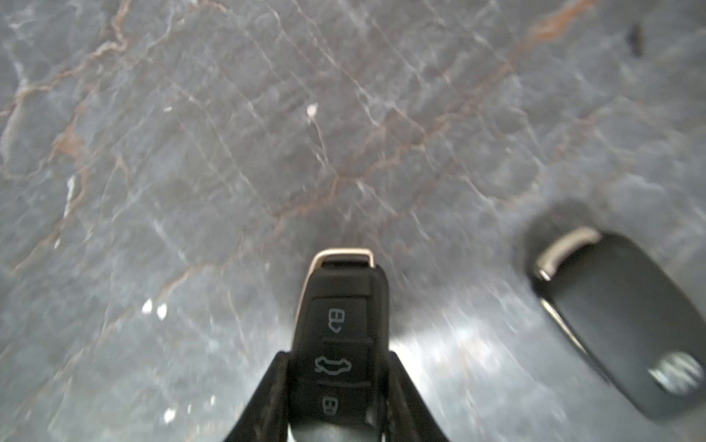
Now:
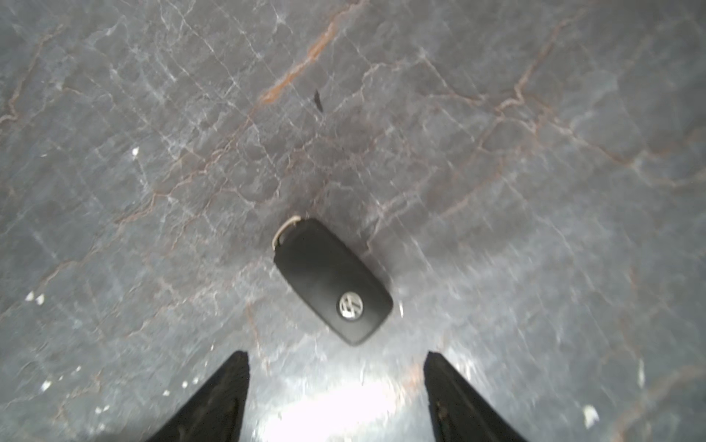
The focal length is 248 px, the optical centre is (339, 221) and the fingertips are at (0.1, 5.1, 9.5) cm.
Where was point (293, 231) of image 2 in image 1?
[605, 260]
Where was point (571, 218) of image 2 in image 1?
out of view
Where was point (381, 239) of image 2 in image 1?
[691, 265]
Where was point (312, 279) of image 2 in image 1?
[621, 333]
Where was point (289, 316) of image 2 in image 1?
[520, 360]
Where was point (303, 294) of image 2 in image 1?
[592, 347]
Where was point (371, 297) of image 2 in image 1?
out of view
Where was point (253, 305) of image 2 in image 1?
[469, 342]
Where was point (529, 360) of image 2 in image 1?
out of view
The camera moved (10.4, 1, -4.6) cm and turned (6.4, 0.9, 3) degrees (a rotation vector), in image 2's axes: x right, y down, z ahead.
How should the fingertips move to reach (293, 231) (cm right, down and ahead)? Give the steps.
Match in image 1: (605, 260)
Lens distortion: small
Without the rotation = (605, 260) rotated by (-6.4, -0.9, -3) degrees = (605, 274)
Disparity in x = 605 − 293 = 312 px
Pixels from centre = 605 − 339 = 266 px
Depth = (focal length × move right − pixels from centre × move ahead) / disparity = (248 × 10.4 − 266 × (-4.6)) / 312 = (2579.2 − (-1223.6)) / 312 = 3802.8 / 312 = 12.2 cm
Right of the camera = (x − centre x) × depth / focal length = (293 − 339) × 12.2 / 248 = -2.3 cm
Down from the camera = (y − centre y) × depth / focal length = (231 − 221) × 12.2 / 248 = 0.5 cm
Offset = (right, down, depth) − fingertips = (-2.3, 0.5, 12.2) − (0.1, 5.1, 9.5) = (-2.4, -4.6, 2.7) cm
Would closing now pinch that exact spot? no
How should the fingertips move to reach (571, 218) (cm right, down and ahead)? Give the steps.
Match in image 1: out of view, so can't triangulate
Depth by eye ≈ 12.8 cm
Right of the camera = (x − centre x) × depth / focal length = (571 − 339) × 12.8 / 248 = 12.0 cm
Down from the camera = (y − centre y) × depth / focal length = (218 − 221) × 12.8 / 248 = -0.2 cm
Offset = (right, down, depth) − fingertips = (12.0, -0.2, 12.8) − (0.1, 5.1, 9.5) = (11.9, -5.3, 3.3) cm
Would closing now pinch that exact spot? no
